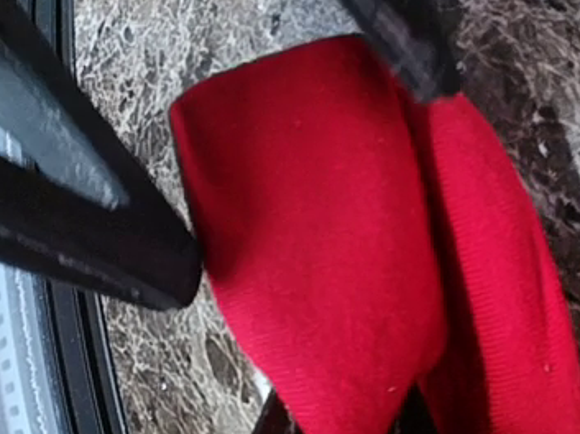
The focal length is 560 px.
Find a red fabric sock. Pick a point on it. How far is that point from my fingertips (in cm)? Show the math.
Where the fingertips would meet: pixel (345, 410), depth ≈ 8.1 cm
Red fabric sock: pixel (378, 265), depth ≈ 6.9 cm
Forward = object depth - fingertip depth = 6.9 - 8.1 = -1.2 cm
Right of the fingertips ≈ 0.4 cm
Down from the fingertips ≈ -2.3 cm
Straight-line distance = sqrt(forward^2 + right^2 + down^2) = sqrt((-1.2)^2 + 0.4^2 + (-2.3)^2) = 2.6 cm
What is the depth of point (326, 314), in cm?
6.8
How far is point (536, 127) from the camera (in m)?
0.082
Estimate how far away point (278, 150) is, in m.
0.072
